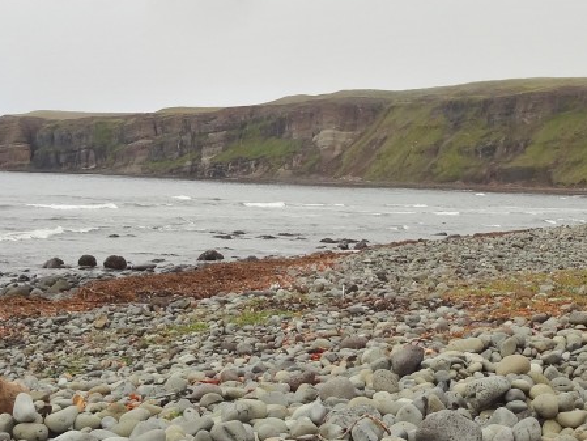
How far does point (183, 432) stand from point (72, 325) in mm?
12811

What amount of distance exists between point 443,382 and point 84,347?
32.6ft

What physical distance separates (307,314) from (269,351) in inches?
168

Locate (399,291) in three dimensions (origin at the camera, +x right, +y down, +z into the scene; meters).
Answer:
(3.01, 1.99, 20.17)

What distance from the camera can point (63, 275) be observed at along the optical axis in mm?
30534

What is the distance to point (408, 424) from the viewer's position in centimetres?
695

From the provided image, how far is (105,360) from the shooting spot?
14.4 meters

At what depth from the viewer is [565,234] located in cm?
3693

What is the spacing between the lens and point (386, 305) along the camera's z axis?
56.7 feet

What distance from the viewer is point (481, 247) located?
31982 mm

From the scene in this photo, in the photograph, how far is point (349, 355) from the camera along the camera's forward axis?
11119 mm

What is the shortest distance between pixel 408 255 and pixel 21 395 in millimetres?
24167

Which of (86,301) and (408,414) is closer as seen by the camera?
(408,414)

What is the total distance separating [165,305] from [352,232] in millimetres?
33236

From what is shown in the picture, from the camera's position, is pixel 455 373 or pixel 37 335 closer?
pixel 455 373

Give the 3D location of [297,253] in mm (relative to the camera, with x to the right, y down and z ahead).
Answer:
(332, 1794, 40109)

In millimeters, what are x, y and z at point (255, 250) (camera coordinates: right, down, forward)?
(-1987, 1676, 41164)

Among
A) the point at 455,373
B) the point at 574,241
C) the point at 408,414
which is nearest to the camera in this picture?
the point at 408,414

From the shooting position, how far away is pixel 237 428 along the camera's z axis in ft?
23.5

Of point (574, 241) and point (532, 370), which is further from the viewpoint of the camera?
point (574, 241)

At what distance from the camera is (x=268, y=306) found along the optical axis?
18.8 metres

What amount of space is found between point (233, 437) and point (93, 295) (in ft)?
61.1

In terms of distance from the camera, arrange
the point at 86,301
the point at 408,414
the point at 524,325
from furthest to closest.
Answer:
the point at 86,301 > the point at 524,325 > the point at 408,414
